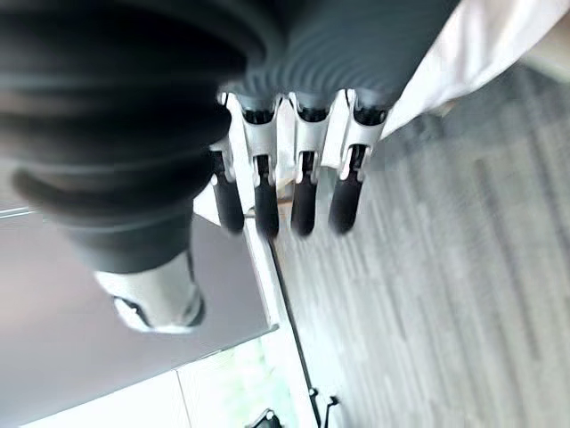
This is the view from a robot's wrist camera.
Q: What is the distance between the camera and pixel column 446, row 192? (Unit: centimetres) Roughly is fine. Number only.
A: 72
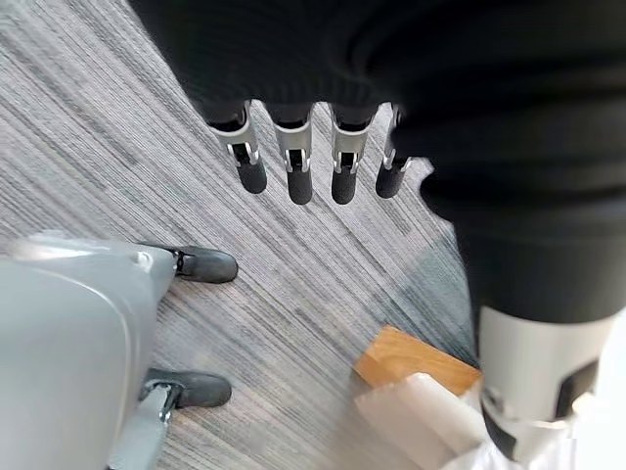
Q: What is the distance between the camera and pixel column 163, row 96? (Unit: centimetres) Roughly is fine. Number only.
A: 52
